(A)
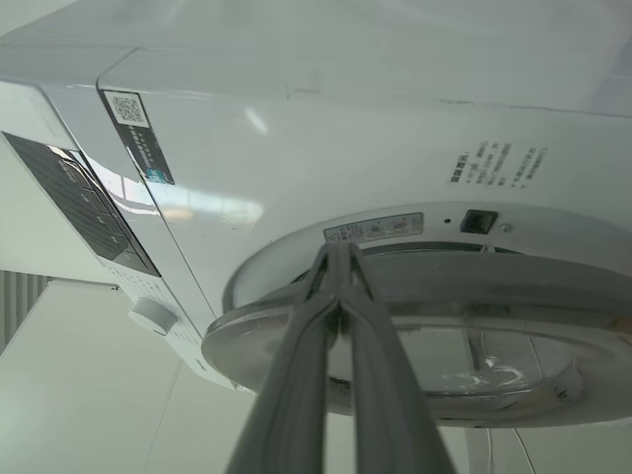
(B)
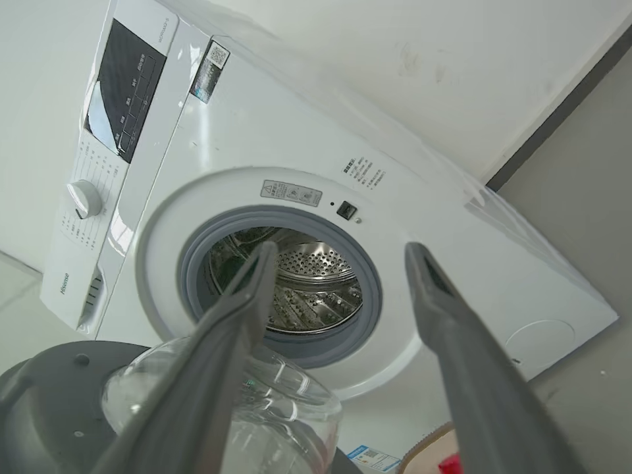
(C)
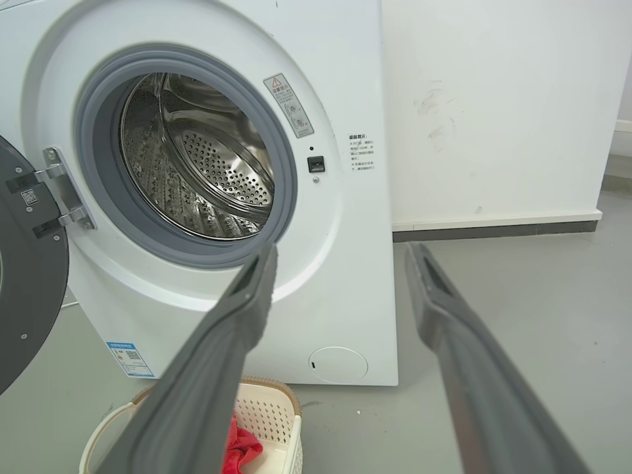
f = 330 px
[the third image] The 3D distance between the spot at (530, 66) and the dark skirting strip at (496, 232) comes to 0.51 m.
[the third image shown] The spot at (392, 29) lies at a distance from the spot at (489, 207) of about 0.62 m.
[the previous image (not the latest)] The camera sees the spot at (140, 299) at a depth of 0.58 m.
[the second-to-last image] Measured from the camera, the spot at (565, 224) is 0.70 m away.
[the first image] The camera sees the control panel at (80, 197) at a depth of 0.27 m.
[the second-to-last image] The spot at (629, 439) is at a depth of 0.42 m.
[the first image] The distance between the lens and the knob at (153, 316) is 0.40 m.
